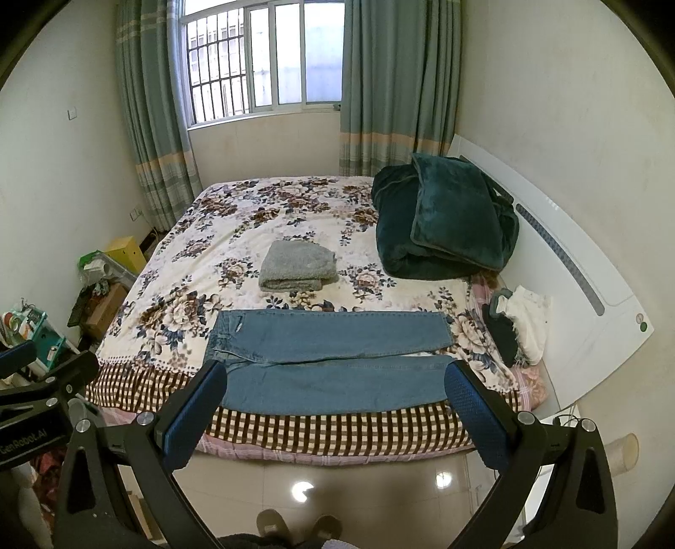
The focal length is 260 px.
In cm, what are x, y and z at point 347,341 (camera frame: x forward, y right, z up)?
(83.5, 4.0, -18.1)

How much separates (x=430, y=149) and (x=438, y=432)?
1866 millimetres

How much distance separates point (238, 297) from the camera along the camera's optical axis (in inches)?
38.22

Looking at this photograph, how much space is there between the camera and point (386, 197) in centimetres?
114.9

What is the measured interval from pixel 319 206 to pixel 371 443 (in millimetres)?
1225

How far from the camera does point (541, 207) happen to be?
81.8 cm

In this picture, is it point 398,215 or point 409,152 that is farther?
point 409,152

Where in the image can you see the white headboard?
(590, 292)

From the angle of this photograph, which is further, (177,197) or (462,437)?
(177,197)

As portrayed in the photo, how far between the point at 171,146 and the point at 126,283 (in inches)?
45.44

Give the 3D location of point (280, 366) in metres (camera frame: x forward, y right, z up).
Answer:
(0.761, -0.169, -0.248)

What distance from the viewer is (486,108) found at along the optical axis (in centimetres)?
110.8

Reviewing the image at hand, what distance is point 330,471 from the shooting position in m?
0.868

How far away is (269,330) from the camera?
857 mm

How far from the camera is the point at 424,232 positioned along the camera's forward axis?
896 mm

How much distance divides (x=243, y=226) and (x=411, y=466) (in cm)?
142.1

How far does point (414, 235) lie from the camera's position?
0.911m
